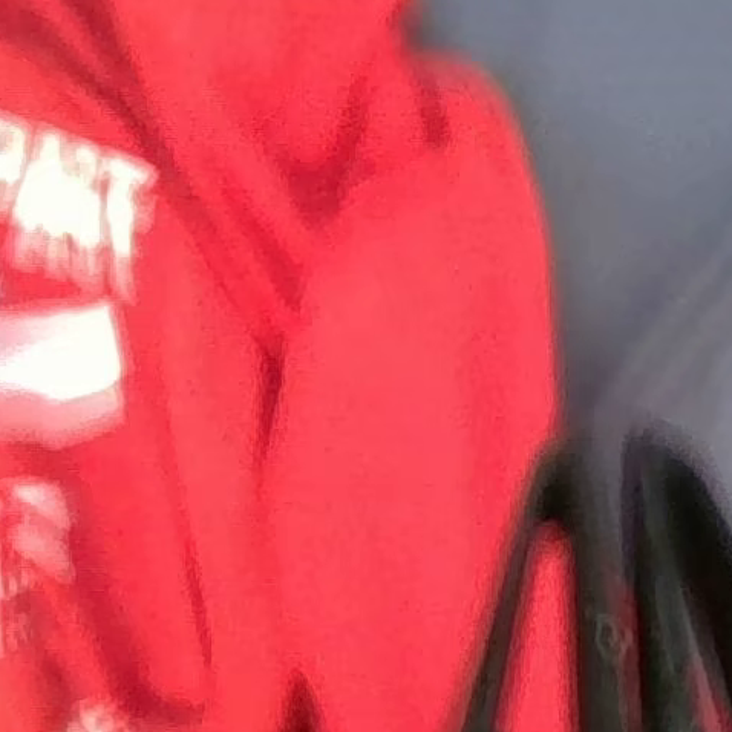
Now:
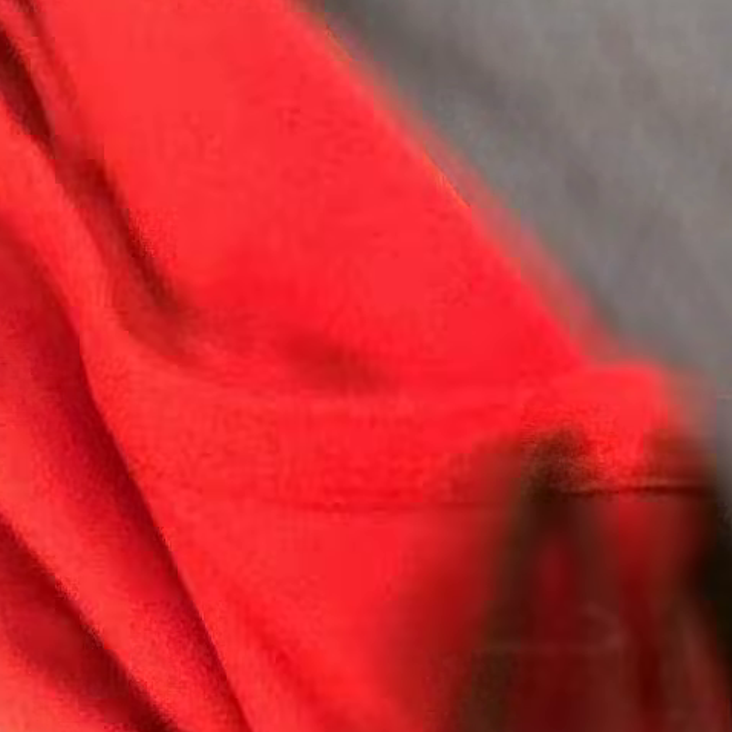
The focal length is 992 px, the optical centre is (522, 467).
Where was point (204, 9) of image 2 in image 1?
out of view
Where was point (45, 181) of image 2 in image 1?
out of view
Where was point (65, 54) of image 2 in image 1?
out of view
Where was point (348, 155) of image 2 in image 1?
out of view
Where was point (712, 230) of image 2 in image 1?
out of view
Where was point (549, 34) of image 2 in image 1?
out of view
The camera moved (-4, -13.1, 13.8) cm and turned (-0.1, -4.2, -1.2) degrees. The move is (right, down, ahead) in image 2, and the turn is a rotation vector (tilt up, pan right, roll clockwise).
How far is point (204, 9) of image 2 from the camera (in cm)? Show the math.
In image 1: out of view, so can't triangulate
Depth by eye ~ 12.9 cm
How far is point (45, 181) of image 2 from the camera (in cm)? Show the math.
In image 1: out of view, so can't triangulate
Depth by eye ~ 12.7 cm
